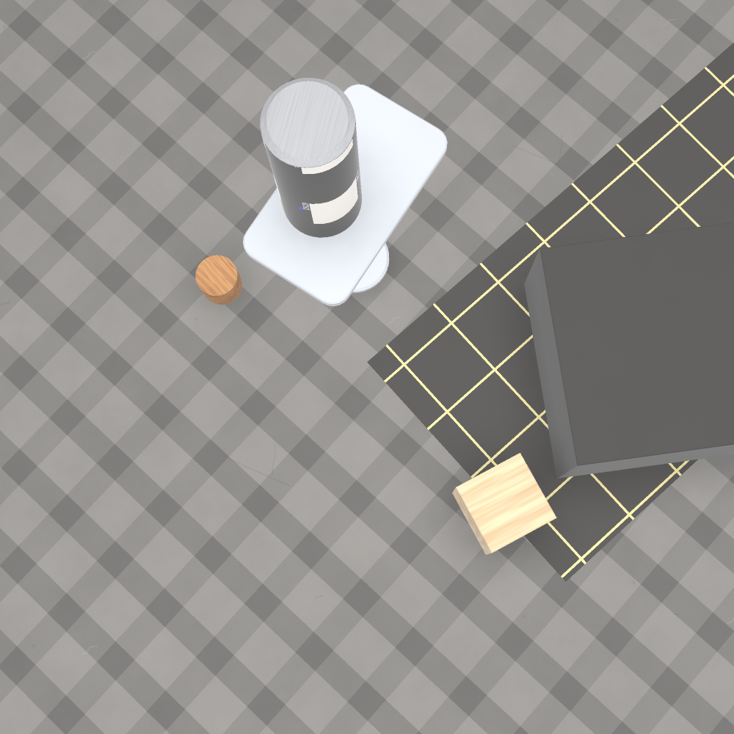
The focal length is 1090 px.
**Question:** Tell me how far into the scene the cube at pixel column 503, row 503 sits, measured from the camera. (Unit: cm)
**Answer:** about 79.8 cm

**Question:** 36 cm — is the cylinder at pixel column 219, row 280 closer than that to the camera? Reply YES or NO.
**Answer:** NO

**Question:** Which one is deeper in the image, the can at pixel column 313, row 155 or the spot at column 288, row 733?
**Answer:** the spot at column 288, row 733

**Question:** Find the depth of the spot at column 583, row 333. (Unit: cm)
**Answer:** about 77.7 cm

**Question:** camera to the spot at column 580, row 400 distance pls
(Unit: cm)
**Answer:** about 76.8 cm

